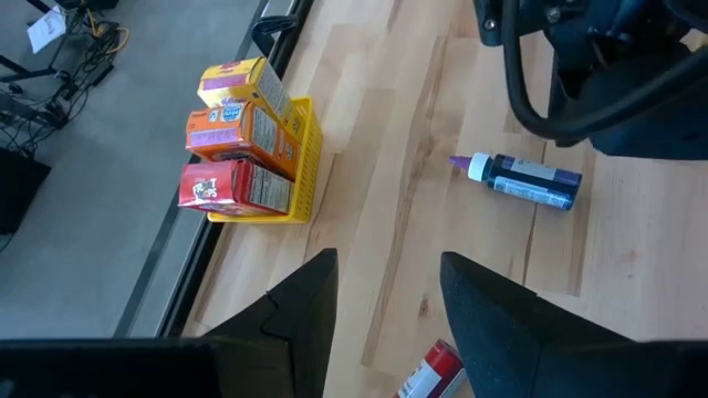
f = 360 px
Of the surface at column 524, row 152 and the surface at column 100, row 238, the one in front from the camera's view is the surface at column 524, row 152.
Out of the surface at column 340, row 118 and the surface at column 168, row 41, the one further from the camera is the surface at column 168, row 41.
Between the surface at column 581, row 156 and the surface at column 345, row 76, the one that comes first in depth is the surface at column 581, row 156.
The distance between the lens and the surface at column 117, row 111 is two hundred nineteen centimetres.
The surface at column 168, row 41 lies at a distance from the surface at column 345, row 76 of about two hundred thirty centimetres.
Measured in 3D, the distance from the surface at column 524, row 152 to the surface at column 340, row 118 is twenty-two centimetres.
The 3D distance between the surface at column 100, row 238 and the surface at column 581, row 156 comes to two hundred seventeen centimetres.
